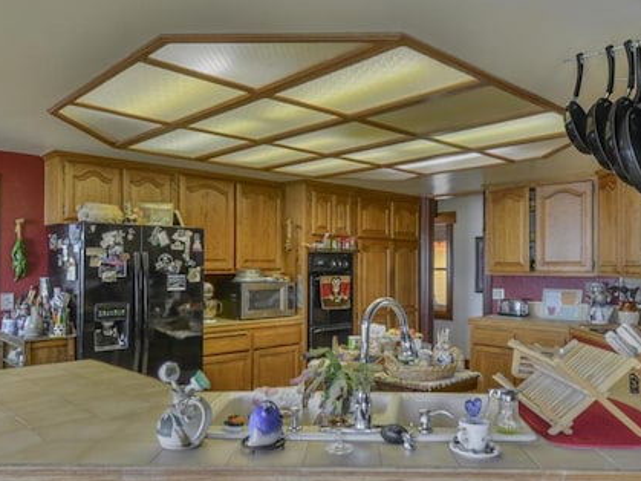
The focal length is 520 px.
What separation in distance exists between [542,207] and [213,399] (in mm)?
3718

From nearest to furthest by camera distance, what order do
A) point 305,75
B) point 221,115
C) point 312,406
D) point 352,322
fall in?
1. point 312,406
2. point 305,75
3. point 221,115
4. point 352,322

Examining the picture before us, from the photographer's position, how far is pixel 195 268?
13.9 ft

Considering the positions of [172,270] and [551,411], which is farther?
[172,270]

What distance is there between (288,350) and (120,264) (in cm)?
184

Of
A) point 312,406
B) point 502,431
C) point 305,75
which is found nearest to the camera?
point 502,431

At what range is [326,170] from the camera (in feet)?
14.2

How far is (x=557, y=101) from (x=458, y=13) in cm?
108

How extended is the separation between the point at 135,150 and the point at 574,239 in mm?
3550

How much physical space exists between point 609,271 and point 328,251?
2512 mm

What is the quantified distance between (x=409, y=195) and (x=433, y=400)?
462cm

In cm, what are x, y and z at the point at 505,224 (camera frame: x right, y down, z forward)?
(173, -15, 479)

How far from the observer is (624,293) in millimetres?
4122

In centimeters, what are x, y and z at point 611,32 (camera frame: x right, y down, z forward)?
(105, -74, 187)

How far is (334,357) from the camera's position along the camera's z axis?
1484 millimetres

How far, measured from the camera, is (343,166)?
4132mm

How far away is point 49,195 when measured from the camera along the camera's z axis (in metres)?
4.09

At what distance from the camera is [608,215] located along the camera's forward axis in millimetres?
4037

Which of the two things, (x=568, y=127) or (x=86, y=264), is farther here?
(x=86, y=264)

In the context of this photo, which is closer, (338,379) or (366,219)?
(338,379)

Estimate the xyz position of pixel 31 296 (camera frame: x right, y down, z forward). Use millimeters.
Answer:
(-2179, 426, 3945)

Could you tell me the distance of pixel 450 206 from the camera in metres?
7.00

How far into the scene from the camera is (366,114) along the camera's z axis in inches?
104
